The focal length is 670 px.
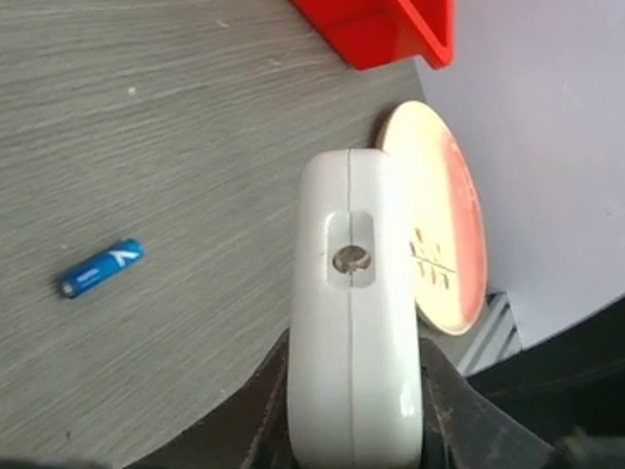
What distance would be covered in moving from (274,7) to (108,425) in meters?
0.296

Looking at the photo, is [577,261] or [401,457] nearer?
[401,457]

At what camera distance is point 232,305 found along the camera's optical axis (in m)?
0.367

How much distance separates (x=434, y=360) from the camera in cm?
13.0

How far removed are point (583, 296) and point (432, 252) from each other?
228 mm

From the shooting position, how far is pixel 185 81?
1.228 ft

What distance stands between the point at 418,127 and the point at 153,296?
0.342 meters

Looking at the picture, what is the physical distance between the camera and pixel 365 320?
0.082 meters

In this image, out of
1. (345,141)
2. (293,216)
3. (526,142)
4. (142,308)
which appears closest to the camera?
(142,308)

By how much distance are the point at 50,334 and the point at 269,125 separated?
20.2 cm

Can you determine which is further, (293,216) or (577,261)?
(577,261)

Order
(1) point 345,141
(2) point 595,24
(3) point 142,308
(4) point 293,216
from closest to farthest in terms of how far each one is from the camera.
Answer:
(3) point 142,308 < (4) point 293,216 < (1) point 345,141 < (2) point 595,24

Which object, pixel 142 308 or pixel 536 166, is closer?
pixel 142 308

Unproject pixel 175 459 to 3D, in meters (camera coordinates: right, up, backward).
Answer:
(-0.017, -0.028, -0.084)

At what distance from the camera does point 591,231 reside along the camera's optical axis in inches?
26.30

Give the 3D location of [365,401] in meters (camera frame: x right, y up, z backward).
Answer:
(0.006, -0.019, -0.076)

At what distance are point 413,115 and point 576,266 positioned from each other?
0.833 feet

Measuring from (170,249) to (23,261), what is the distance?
0.258ft

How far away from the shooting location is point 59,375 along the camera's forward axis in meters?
0.276

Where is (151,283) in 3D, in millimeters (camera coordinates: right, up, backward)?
(-76, -23, -326)

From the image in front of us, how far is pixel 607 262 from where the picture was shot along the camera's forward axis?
0.670 metres

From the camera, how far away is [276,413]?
102 millimetres

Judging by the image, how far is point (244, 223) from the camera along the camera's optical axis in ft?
1.284
